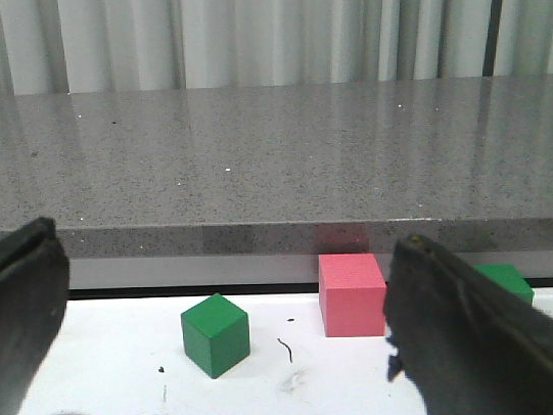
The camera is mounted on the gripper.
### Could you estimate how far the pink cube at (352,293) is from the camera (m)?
Roughly 0.500 metres from the viewpoint.

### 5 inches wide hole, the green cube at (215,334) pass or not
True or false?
True

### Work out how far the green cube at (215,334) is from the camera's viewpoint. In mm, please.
About 463 millimetres from the camera.

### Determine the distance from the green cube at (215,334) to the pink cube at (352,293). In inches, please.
About 5.6 inches.

